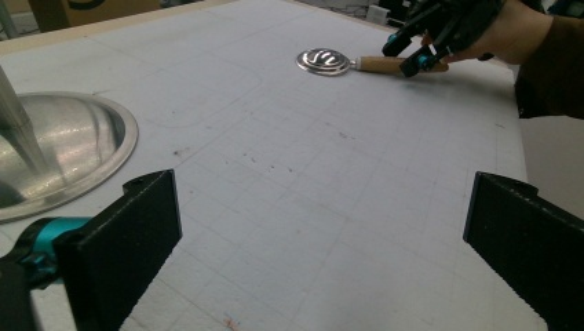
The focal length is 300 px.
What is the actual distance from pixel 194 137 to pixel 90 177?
81 millimetres

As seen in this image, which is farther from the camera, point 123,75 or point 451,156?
point 123,75

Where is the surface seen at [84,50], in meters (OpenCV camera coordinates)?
(-0.237, -0.132, 0.339)

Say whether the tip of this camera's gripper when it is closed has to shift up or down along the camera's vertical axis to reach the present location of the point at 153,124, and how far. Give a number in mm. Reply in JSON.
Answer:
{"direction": "up", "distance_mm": 42}

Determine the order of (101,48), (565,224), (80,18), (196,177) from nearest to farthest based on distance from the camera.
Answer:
(565,224), (196,177), (101,48), (80,18)

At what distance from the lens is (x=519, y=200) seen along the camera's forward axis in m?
0.075

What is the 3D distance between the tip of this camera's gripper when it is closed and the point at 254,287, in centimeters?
8.1

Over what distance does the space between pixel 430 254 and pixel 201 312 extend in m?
0.143

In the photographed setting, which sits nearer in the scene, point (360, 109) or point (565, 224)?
point (565, 224)

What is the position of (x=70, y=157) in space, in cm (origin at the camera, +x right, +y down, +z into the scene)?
(-15.5, -0.5, 20.8)

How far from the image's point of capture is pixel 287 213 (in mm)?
202

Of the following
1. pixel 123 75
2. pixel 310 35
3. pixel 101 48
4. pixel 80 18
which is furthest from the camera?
pixel 80 18

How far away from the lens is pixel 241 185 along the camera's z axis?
21.6 centimetres

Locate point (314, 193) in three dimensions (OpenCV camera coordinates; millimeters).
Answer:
(16, 21, 220)

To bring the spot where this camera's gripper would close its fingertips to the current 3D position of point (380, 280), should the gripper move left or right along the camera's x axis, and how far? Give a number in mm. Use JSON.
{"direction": "right", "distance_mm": 42}

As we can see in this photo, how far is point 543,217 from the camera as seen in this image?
6.9cm

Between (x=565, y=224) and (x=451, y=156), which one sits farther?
(x=451, y=156)

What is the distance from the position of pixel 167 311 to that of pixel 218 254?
0.125 ft

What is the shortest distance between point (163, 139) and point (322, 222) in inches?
5.66

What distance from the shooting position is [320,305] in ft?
0.520

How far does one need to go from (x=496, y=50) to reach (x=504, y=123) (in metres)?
0.097

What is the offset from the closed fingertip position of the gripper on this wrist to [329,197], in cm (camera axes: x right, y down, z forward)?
(1.8, 1.6, 10.5)

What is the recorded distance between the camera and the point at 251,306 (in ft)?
0.501

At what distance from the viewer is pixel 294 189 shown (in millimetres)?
220

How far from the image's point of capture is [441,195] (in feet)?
0.780

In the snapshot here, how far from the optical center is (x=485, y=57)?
0.393 metres

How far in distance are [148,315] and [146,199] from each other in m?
0.100
